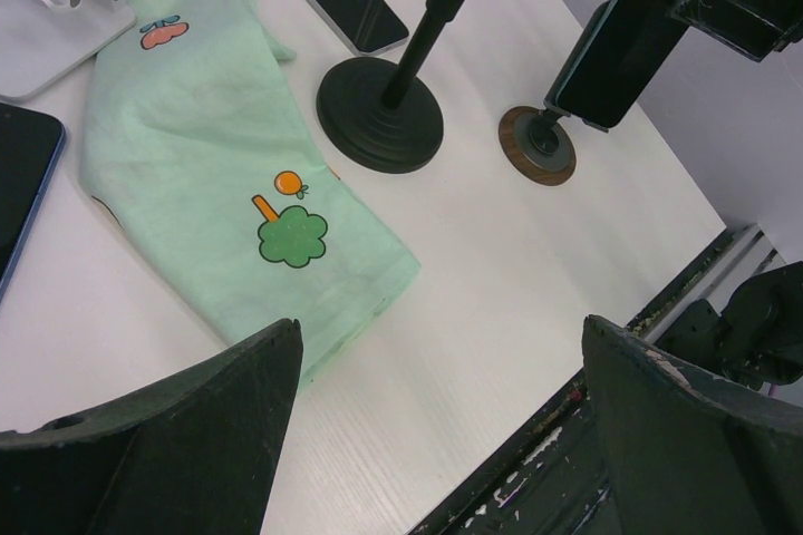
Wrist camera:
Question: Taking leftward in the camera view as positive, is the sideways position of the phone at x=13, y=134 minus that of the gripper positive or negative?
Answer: positive

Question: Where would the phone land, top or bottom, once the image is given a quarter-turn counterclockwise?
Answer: bottom

